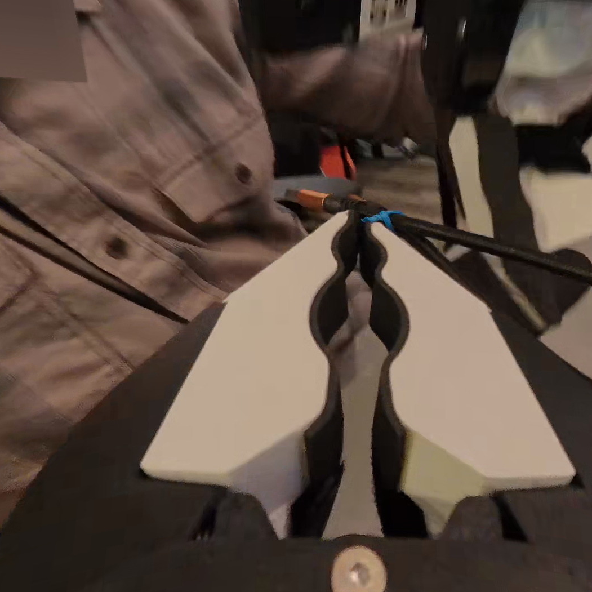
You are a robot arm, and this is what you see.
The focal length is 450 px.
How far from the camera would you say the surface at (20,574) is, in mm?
Approx. 61 millimetres.
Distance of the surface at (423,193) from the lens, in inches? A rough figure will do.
Approx. 108 inches.
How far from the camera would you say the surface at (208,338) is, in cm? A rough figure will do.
Approx. 9 centimetres.
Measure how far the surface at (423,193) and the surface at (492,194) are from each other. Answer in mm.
Approx. 2767 millimetres.
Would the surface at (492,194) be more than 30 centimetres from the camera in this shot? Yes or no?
No.
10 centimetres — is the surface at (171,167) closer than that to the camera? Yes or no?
No.
